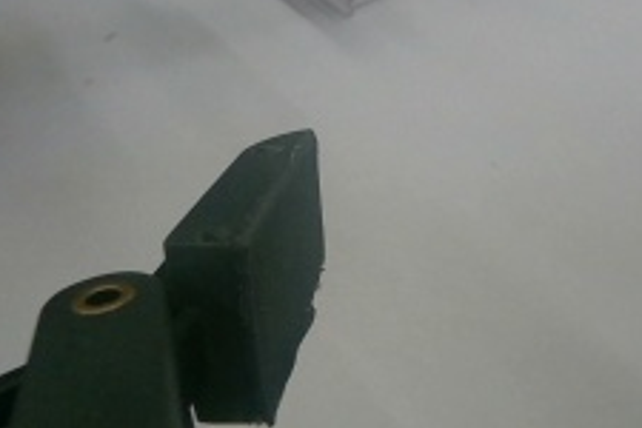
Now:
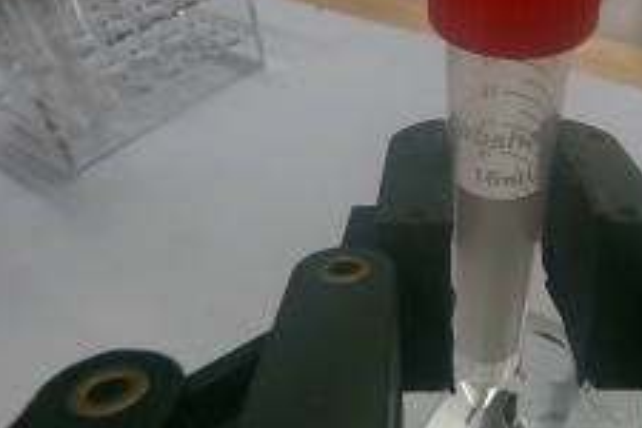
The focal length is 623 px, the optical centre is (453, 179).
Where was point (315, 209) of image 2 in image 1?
[593, 86]
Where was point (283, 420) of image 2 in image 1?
on the gripper
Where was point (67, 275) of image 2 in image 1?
[348, 105]
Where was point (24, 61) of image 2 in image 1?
out of view
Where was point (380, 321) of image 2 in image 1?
on the gripper
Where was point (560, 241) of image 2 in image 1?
on the gripper
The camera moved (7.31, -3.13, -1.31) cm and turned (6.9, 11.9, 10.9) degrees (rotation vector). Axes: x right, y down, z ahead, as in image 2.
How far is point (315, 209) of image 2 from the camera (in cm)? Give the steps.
Same point in image 1: (593, 86)
Lens distortion: small
With the camera's turn undone = (593, 86) rotated by (-6.9, -11.9, -10.9) degrees = (449, 151)
Parallax in x = 449 − 315 = 134 px
Pixels from centre = 449 − 453 = -4 px
Depth = (focal length × move right − pixels from centre × move ahead) ÷ parallax = (623 × 7.31 − (-4) × (-1.31)) ÷ 134 = (4554.13 − 5.24) ÷ 134 = 4548.89 ÷ 134 = 33.9 cm
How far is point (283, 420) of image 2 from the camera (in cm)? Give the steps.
Same point in image 1: it moves with the camera, so can't triangulate
Depth by eye ≈ 5.1 cm
